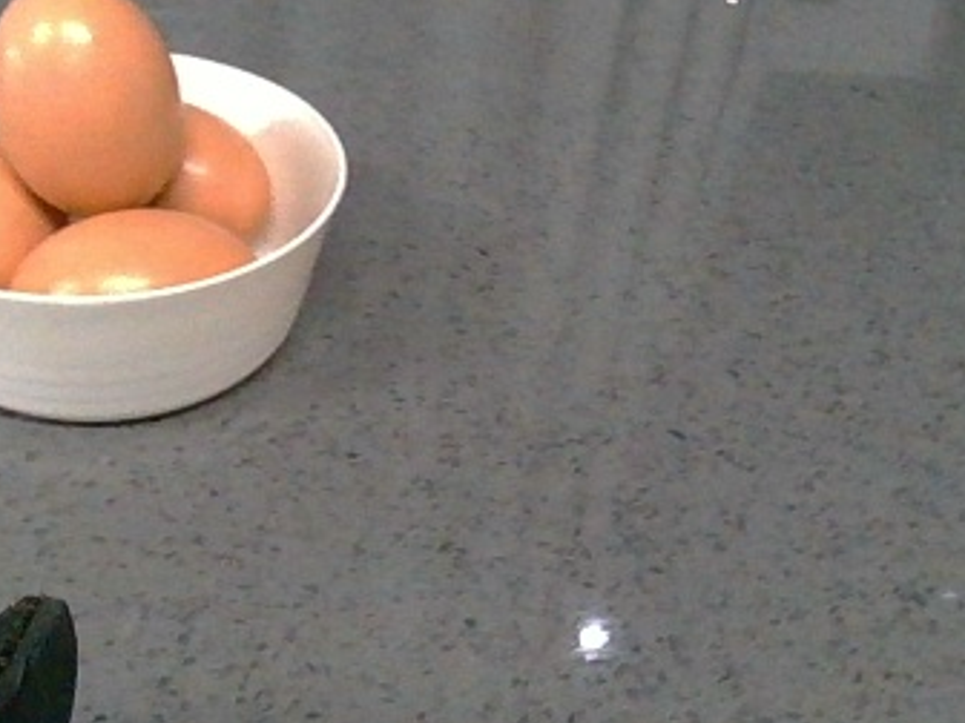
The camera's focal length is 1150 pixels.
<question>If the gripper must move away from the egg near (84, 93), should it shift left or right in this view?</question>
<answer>right</answer>
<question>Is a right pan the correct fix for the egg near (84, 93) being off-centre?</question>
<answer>no</answer>
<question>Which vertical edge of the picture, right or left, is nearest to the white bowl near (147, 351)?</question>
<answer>left</answer>
